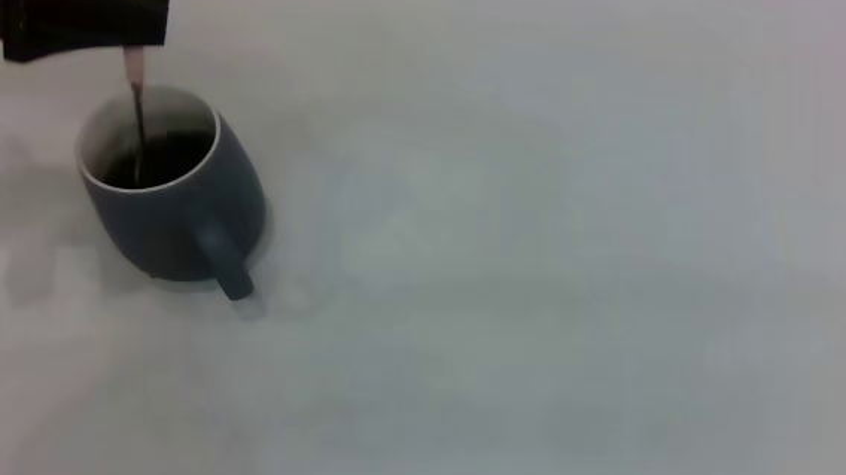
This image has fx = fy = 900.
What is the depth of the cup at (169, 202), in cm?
52.6
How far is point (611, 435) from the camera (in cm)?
51.5
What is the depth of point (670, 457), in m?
0.509
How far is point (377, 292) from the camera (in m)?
0.563
